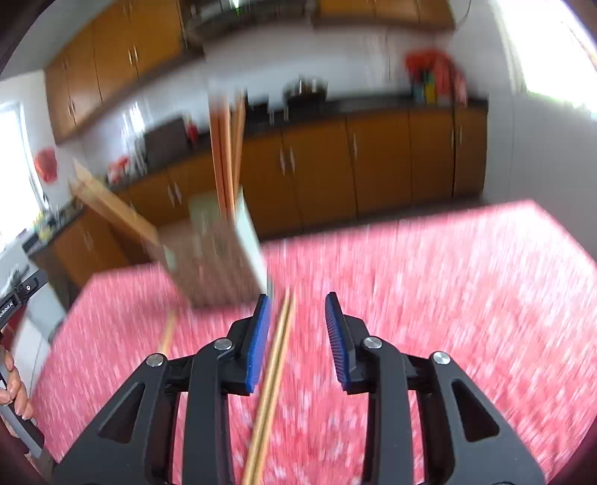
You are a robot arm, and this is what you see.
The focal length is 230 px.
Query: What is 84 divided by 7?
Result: 84 divided by 7 is 12.
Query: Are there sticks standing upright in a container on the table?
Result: Yes, several sticks are standing in a container.
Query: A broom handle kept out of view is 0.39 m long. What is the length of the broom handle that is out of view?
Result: 0.39 m
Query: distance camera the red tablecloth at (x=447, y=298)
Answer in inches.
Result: It's 9.9 in away.
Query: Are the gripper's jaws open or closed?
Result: Open
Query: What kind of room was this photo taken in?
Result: It was taken in a kitchen.
